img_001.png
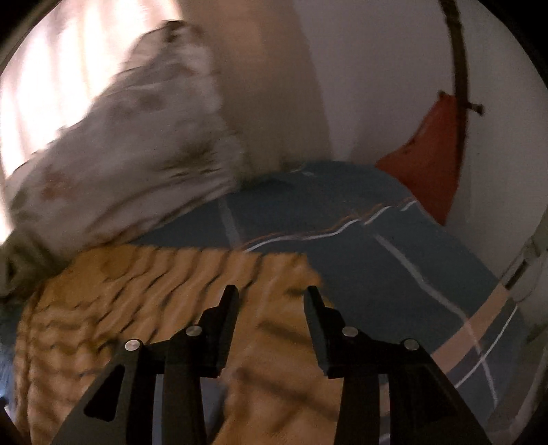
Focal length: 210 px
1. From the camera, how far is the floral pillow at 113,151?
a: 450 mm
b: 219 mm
b
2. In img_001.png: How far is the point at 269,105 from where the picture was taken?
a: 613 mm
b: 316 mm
b
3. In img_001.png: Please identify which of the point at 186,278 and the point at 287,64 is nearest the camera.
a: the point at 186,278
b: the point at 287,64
a
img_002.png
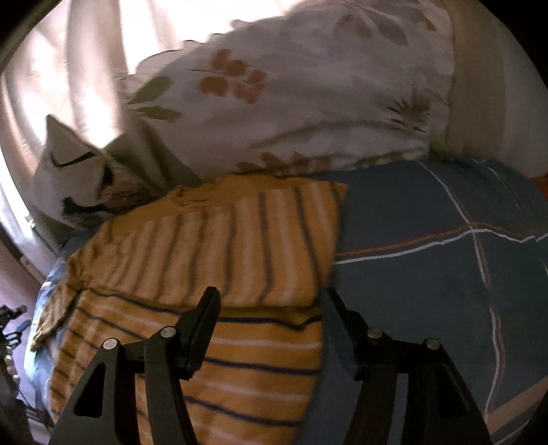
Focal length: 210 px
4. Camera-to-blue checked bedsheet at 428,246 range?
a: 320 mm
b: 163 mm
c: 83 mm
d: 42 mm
b
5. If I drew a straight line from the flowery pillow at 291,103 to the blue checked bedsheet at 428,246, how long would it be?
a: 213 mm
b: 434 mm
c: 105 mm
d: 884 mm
a
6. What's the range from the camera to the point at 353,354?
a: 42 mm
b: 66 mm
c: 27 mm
b
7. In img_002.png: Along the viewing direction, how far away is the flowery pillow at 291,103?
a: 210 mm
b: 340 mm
a
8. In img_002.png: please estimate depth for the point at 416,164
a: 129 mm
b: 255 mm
b
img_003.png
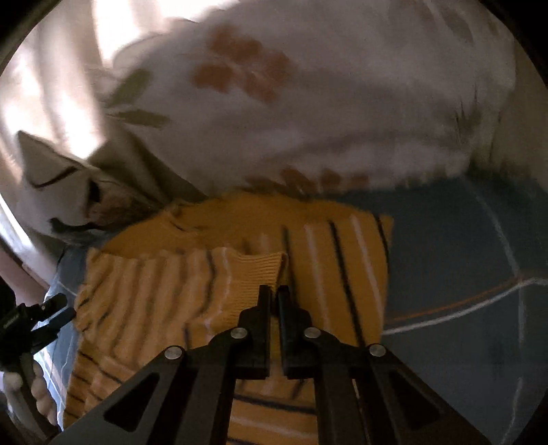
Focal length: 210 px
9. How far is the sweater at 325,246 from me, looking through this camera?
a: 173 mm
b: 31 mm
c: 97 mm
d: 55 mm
a
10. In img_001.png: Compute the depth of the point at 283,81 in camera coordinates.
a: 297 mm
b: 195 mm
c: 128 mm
a
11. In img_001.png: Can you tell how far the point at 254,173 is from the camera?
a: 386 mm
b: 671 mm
a
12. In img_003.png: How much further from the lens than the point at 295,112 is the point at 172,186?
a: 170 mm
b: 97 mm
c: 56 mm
a
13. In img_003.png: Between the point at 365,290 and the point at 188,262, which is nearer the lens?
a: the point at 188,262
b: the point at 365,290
b
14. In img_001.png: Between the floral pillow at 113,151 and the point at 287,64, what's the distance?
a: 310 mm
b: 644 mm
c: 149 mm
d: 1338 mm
a
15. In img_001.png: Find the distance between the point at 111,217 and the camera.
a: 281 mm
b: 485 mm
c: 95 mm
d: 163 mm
a
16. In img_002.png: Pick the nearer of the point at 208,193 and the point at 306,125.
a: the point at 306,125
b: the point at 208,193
a
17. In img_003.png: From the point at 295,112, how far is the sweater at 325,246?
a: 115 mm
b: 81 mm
a
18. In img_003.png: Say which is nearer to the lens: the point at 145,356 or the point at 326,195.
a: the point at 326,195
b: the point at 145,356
b
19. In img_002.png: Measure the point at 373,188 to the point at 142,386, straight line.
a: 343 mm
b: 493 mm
a
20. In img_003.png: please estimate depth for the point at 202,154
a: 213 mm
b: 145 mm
a
